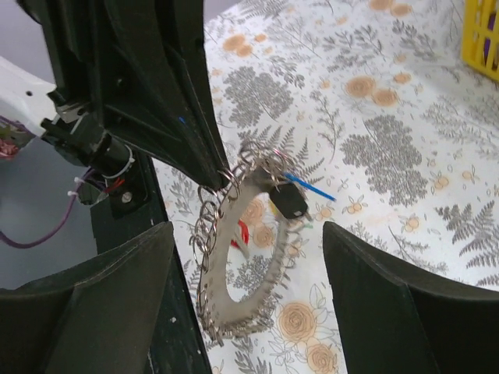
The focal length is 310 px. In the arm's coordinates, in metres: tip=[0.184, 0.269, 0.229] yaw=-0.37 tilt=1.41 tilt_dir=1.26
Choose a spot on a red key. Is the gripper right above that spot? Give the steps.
Red key: pixel (245, 233)
Where the gripper would land: (320, 305)
Offset right in the image ≈ -0.085 m
Offset up in the image ≈ 0.092 m
Image right, in the arm's axes = (cos(yaw), sin(yaw)) = (cos(-0.37), sin(-0.37)) = (0.932, -0.362)
Image up, in the arm's axes = (-sin(yaw), cos(yaw)) = (0.362, 0.932)
Move = offset right × image right + offset up × image up = -0.085 × (0.932, -0.362) + 0.092 × (0.362, 0.932) = (-0.046, 0.117) m
New position = tip + move = (0.184, 0.269) + (-0.046, 0.117) = (0.138, 0.386) m
Distance to move = √((-0.046)² + 0.117²) = 0.126 m
Lined up (within 0.02 m)? 0.126 ≥ 0.02, so no
